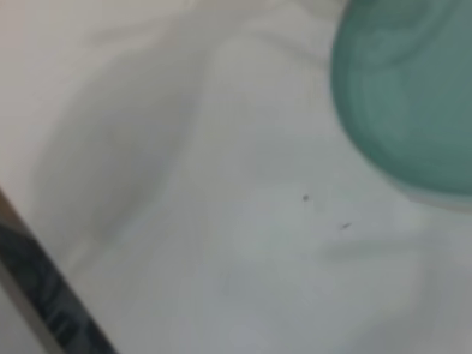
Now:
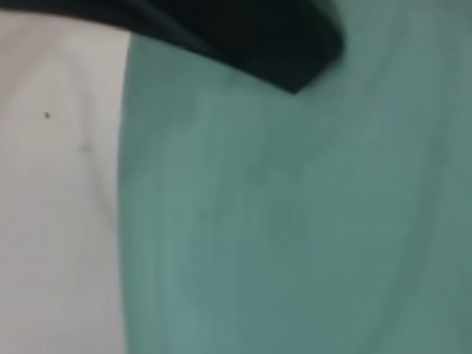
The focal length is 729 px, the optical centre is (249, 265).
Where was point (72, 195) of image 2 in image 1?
[332, 268]
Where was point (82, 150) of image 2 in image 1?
[340, 230]
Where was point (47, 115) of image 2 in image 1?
[303, 201]
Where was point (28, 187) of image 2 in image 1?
[285, 263]
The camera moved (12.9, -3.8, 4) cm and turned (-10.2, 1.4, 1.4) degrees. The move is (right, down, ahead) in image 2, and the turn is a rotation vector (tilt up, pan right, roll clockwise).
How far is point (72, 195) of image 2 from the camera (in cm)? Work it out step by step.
In image 1: (332, 268)
Lens distortion: small
With the camera's turn undone = (332, 268) rotated by (10.2, -1.4, -1.4) degrees = (314, 135)
Shift in x = 314 - 72 = 242 px
Pixels from centre = 314 - 249 = 65 px
Depth = (focal length * move right - pixels from centre * move ahead) / shift = (729 * 12.9 - 65 * 4) / 242 = (9404.1 - 260) / 242 = 9144.1 / 242 = 37.8 cm
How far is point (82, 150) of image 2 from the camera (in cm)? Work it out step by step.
In image 1: (340, 230)
Lens distortion: small
With the camera's turn undone = (340, 230) rotated by (10.2, -1.4, -1.4) degrees = (321, 96)
Shift in x = 321 - 82 = 239 px
Pixels from centre = 321 - 249 = 72 px
Depth = (focal length * move right - pixels from centre * move ahead) / shift = (729 * 12.9 - 72 * 4) / 239 = (9404.1 - 288) / 239 = 9116.1 / 239 = 38.1 cm
